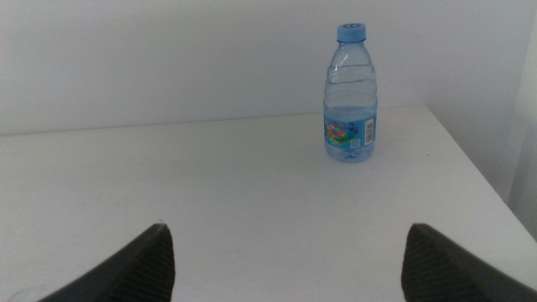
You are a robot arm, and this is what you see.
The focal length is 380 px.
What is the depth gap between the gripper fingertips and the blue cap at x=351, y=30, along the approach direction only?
34.8 cm
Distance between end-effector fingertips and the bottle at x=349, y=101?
35.9 cm
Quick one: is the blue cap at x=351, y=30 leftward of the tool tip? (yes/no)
no
